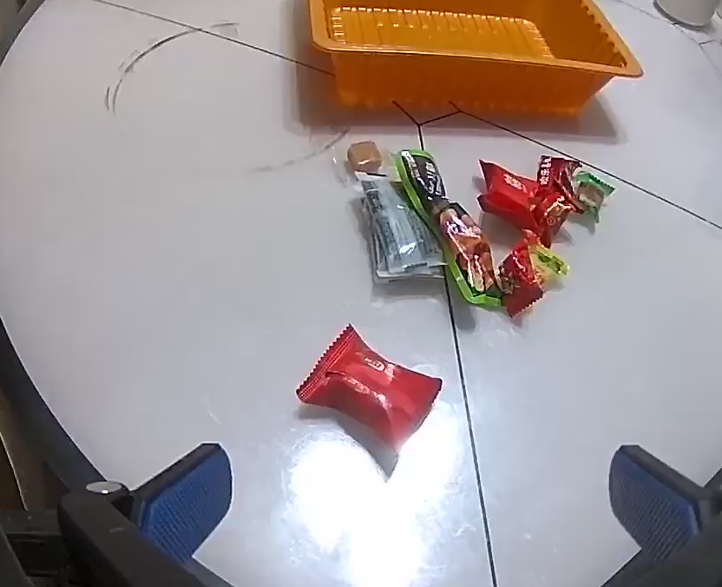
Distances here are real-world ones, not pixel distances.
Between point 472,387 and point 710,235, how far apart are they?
263mm

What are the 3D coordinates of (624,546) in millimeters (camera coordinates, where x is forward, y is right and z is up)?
(319, 144, -142)

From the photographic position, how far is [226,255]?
413mm

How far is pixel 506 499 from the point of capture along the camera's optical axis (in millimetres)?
333

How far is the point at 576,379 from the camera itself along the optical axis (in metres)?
0.38

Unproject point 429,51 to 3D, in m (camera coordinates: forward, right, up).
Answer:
(0.459, 0.049, 0.181)

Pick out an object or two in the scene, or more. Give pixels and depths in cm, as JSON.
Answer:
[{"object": "empty orange tray", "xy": [464, 81], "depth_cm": 50.3}, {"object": "white table", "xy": [108, 233], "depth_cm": 41.5}, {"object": "lone red snack packet", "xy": [370, 393], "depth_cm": 33.1}]

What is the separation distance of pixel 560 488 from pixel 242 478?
174mm

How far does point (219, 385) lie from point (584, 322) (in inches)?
9.27

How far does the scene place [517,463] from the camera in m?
0.35

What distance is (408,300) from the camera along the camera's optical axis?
0.41 metres

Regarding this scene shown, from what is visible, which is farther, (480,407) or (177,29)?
(177,29)

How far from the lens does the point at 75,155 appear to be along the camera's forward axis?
0.45 m

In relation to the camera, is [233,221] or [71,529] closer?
[71,529]

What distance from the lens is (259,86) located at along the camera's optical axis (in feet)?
1.71

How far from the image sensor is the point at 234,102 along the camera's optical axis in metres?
0.51

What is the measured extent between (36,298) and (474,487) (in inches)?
11.44
